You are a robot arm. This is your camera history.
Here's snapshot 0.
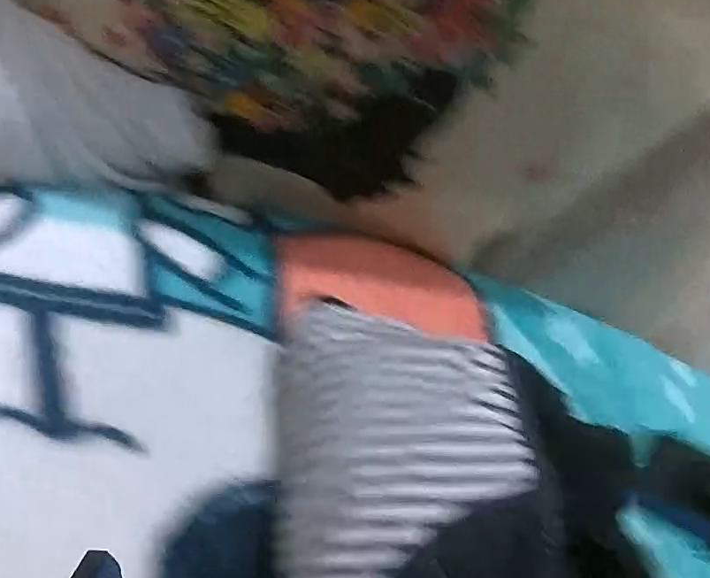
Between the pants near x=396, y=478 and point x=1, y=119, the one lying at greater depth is point x=1, y=119.
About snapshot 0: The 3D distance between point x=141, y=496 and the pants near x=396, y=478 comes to 8.0 cm.
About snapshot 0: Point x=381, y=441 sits 15.5 cm from the camera.
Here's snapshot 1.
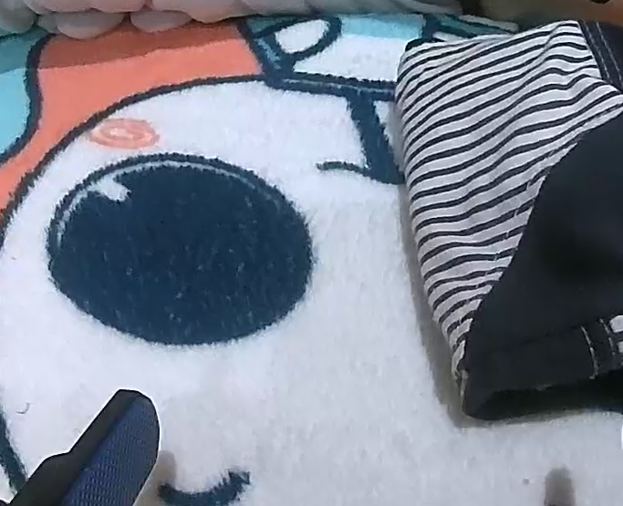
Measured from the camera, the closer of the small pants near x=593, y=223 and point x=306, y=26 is the small pants near x=593, y=223.
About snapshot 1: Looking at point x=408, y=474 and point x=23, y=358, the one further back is point x=23, y=358.
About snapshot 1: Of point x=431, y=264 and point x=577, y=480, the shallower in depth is point x=577, y=480.
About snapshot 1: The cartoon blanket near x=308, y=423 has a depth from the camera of 15.4 cm.
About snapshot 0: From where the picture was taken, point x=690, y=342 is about 53.1 cm away.
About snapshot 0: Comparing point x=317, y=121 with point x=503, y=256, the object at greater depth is point x=503, y=256.
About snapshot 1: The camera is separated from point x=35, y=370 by 16.4 cm.
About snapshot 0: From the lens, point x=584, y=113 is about 22.6 cm away.
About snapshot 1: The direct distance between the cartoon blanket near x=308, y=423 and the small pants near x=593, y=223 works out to 9.9 cm.
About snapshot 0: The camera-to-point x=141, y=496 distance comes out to 15.2 cm.
